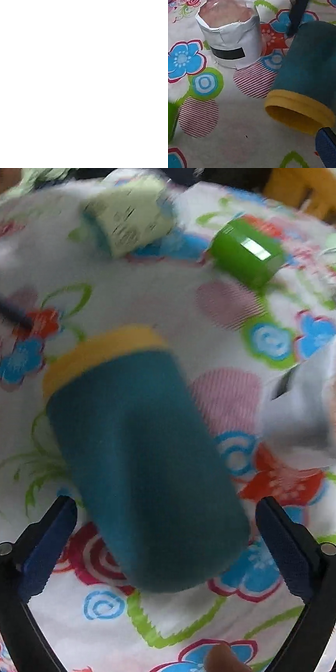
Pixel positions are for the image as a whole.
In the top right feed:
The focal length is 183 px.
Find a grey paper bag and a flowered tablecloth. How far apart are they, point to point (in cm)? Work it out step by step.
Grey paper bag: at (230, 36), depth: about 18.0 cm
Flowered tablecloth: at (243, 142), depth: about 18.3 cm
Difference in the image plane: about 11.1 cm
Depth difference = 18.3 - 18.0 = 0.3 cm
Straight-line distance = sqrt(difference in the image plane^2 + depth difference^2) = sqrt(11.1^2 + 0.3^2) = 11.1 cm
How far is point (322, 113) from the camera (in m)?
0.132
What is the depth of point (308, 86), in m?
0.138
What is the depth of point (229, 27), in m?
0.171
